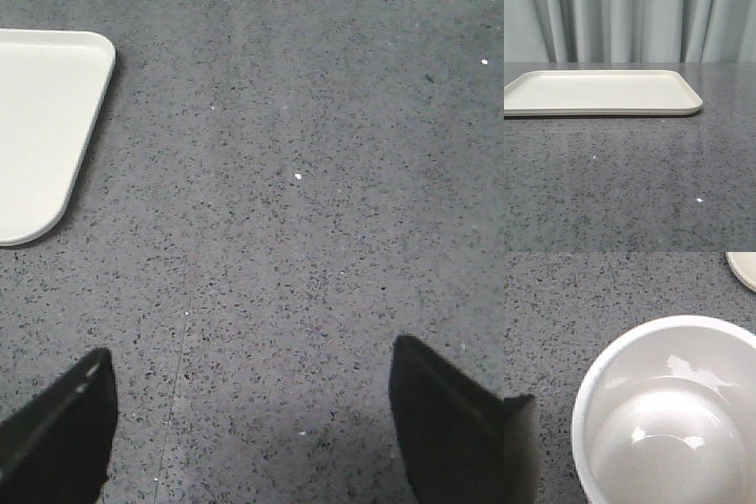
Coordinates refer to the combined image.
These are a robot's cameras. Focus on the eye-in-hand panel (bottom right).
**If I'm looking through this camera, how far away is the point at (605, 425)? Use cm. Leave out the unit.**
25.9

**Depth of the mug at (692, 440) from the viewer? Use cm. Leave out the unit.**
29.5

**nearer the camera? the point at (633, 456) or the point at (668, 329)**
point at (668, 329)

